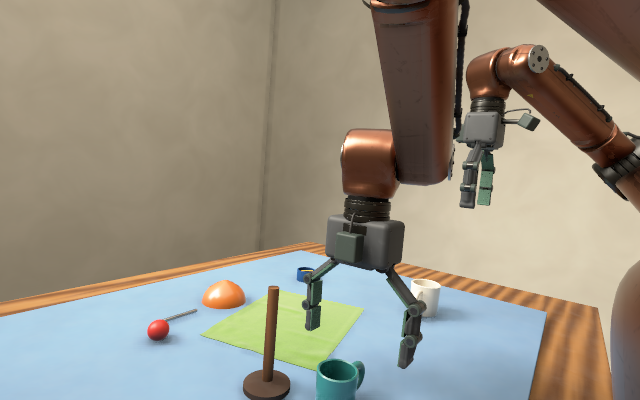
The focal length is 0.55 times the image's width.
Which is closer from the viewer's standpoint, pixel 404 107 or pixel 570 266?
pixel 404 107

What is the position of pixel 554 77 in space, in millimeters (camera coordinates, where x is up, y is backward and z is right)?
(213, -623, 408)

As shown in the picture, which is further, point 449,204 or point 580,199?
point 449,204

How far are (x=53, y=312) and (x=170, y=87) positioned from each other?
2309mm

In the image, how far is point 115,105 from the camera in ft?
7.774

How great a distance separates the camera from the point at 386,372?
58.5 cm

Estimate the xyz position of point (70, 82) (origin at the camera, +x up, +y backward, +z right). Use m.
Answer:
(0.706, -2.149, -1.498)

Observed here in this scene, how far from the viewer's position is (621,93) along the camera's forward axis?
1979 mm

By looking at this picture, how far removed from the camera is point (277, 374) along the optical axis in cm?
53.5

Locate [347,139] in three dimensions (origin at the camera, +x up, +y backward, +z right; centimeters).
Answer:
(7.9, -46.6, 3.6)

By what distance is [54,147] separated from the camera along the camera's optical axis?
2.122 metres

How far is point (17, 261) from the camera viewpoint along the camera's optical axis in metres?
2.042

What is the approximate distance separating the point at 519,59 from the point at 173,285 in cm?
89.3

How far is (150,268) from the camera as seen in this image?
8.876 feet

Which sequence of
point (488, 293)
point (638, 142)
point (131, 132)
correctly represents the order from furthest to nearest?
point (131, 132) > point (488, 293) > point (638, 142)

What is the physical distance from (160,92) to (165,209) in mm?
868

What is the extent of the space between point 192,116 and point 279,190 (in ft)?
3.422

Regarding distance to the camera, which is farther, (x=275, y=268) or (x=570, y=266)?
(x=570, y=266)

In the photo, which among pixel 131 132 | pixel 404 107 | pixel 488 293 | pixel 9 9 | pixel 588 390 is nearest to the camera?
pixel 404 107

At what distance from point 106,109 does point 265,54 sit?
1.593 metres

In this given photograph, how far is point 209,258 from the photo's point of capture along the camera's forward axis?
3144 mm

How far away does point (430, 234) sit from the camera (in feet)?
8.578

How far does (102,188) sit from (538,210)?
280.0 cm
